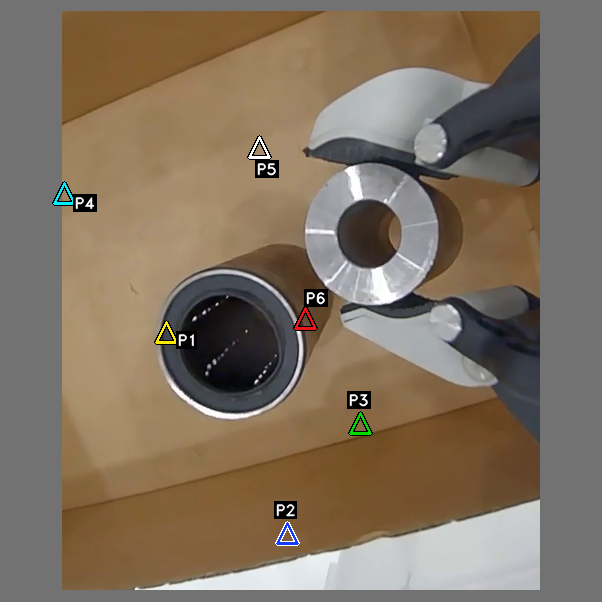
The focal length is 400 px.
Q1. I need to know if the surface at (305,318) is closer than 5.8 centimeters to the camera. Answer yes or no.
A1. no

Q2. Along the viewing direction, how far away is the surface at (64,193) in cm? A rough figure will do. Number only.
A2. 21

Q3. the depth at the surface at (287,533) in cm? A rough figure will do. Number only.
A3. 17

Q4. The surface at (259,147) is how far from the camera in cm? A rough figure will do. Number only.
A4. 18

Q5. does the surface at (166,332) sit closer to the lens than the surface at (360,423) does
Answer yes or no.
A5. yes

